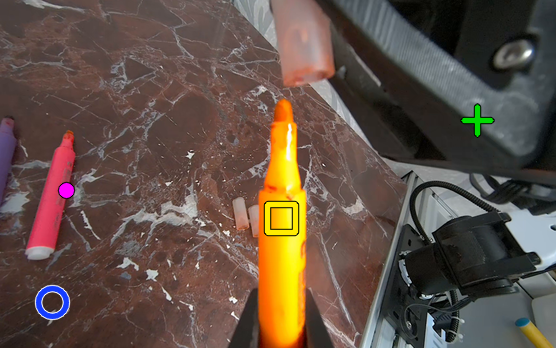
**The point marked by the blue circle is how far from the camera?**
About 17.1 cm

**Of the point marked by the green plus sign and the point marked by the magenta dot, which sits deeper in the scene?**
The point marked by the magenta dot

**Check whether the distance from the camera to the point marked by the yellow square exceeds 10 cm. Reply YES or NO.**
NO

